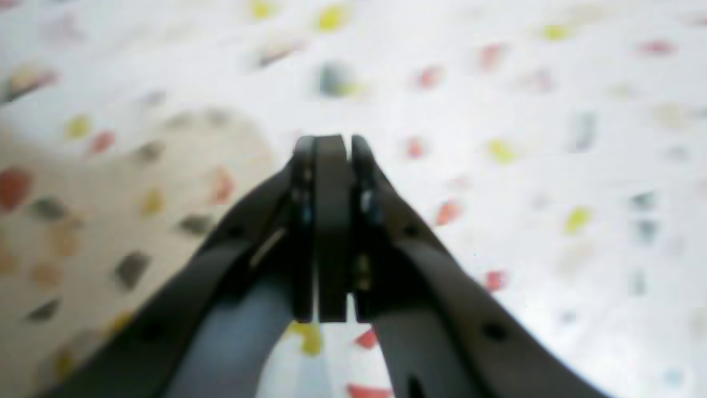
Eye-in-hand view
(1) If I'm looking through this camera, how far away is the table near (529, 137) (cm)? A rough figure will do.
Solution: Looks like 15 centimetres.
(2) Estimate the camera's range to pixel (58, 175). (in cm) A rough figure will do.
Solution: Somewhere near 13 centimetres.
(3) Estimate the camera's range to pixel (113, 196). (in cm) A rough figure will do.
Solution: It's 14 centimetres away.
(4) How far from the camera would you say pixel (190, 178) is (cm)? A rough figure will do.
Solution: Around 14 centimetres.
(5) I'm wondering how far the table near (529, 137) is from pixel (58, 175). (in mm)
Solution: Roughly 157 millimetres.
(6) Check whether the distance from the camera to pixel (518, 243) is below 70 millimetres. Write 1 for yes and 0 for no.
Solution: 0
